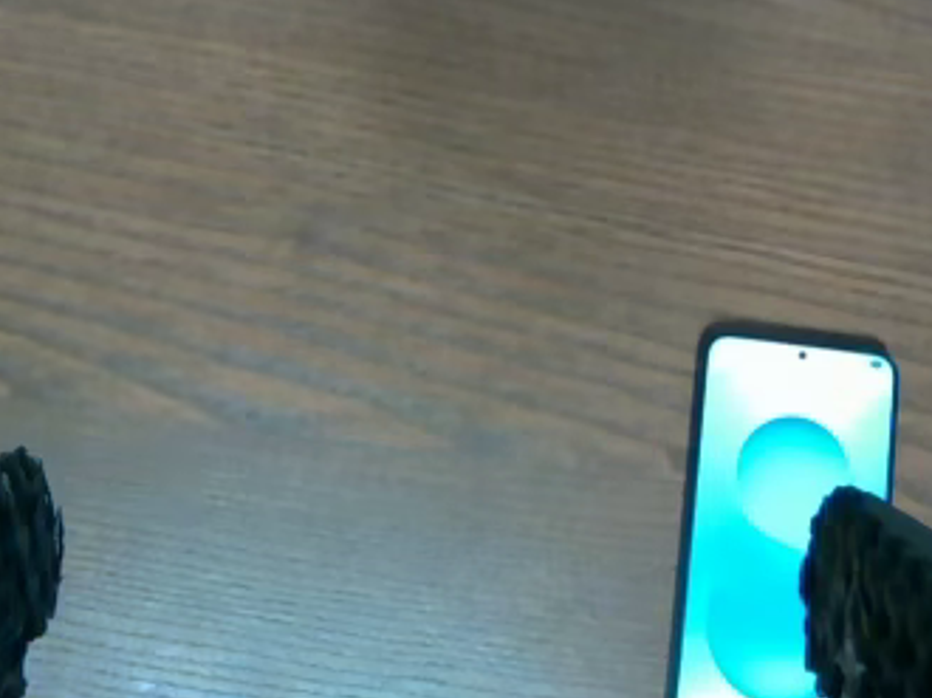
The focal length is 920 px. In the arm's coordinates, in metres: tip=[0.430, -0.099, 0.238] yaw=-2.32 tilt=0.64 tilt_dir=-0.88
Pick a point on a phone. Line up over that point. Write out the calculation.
Phone: pixel (795, 408)
Where the gripper would land: (364, 427)
Gap right in the image ≈ 0.160 m
Gap up in the image ≈ 0.008 m
Image right, in the arm's axes = (cos(yaw), sin(yaw)) = (cos(-2.32), sin(-2.32)) = (-0.681, -0.732)
Image up, in the arm's axes = (-sin(yaw), cos(yaw)) = (0.732, -0.681)
Move = gap right · image right + gap up · image up = 0.160 · (-0.681, -0.732) + 0.008 · (0.732, -0.681) = (-0.103, -0.123) m
New position = tip + move = (0.430, -0.099) + (-0.103, -0.123) = (0.327, -0.222) m
Length of the move = √((-0.103)² + (-0.123)²) = 0.160 m
Already lined up (within 0.02 m)? 0.160 ≥ 0.02, so no
